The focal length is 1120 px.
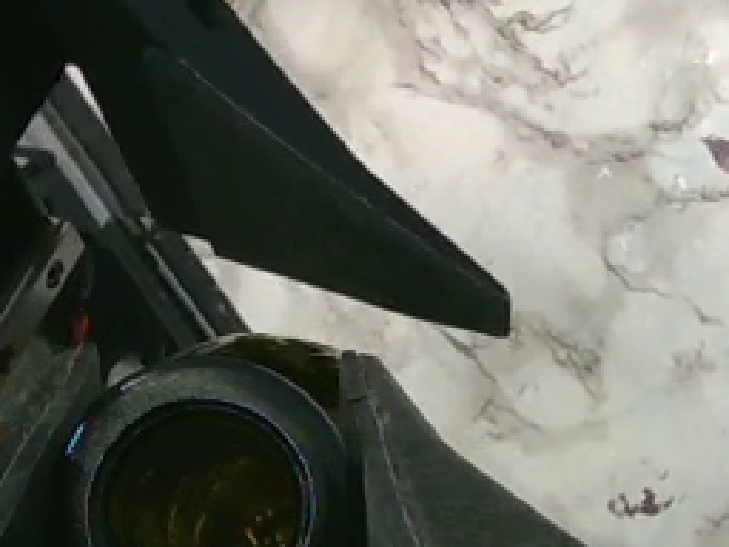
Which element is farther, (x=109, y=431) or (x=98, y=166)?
(x=98, y=166)

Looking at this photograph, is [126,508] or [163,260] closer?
[126,508]

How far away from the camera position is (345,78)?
22.07 inches

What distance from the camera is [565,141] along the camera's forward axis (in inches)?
18.75

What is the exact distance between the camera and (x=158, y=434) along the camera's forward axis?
112mm

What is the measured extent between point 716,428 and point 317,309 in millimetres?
200

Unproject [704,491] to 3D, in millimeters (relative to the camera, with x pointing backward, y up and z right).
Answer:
(-412, -77, 121)

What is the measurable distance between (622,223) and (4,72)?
1.050 feet

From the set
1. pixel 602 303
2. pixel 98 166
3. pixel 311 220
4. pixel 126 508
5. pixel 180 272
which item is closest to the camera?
pixel 126 508

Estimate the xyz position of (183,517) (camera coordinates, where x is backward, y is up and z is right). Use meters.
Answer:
(-0.110, -0.024, -0.018)

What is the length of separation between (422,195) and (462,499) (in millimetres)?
426

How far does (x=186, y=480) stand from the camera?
0.364 feet

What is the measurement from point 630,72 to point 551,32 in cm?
4.5

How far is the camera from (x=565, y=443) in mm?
450

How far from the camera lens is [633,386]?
43.7 centimetres

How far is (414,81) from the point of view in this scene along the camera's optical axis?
1.745ft

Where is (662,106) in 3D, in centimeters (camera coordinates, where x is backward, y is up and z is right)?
(-45.2, 6.7, 11.8)

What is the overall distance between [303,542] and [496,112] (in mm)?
411

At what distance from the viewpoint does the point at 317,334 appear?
0.539m

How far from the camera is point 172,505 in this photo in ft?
0.360

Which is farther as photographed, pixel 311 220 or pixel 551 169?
pixel 551 169

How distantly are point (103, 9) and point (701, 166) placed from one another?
0.314 meters

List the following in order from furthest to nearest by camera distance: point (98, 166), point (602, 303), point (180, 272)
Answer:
point (98, 166) → point (180, 272) → point (602, 303)
